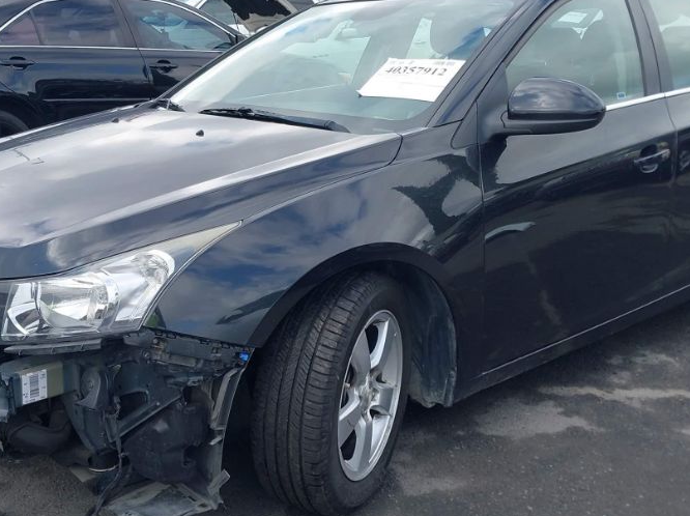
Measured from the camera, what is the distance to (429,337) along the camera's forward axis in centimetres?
315

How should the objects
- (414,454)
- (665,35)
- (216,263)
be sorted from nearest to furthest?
(216,263) → (414,454) → (665,35)

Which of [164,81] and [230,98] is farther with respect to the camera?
[164,81]

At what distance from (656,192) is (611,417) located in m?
0.92

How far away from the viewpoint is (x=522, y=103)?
122 inches

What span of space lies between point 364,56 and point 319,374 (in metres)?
1.57

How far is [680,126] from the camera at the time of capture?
3886mm

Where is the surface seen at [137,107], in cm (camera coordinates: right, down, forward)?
(-91, -66, 404)

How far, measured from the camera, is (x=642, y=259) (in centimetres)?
379

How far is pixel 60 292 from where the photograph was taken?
7.91ft

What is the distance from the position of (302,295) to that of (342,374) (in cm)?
27

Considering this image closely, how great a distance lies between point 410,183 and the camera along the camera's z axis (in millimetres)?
2930

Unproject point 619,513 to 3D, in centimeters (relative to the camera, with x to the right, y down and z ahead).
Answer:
(87, 81, 298)

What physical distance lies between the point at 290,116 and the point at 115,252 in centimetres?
115

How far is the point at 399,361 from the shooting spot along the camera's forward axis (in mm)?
3046

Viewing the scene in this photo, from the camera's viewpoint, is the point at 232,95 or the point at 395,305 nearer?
the point at 395,305

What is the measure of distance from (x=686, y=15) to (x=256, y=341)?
2819 millimetres

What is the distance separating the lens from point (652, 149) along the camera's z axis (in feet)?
12.2

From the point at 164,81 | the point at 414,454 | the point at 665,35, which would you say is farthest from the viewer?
the point at 164,81

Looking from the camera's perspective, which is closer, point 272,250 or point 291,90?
point 272,250

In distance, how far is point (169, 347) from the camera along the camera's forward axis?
2.41 m

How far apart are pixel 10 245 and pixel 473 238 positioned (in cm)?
144

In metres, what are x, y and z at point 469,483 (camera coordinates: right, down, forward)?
(0.42, 0.76, 3.15)
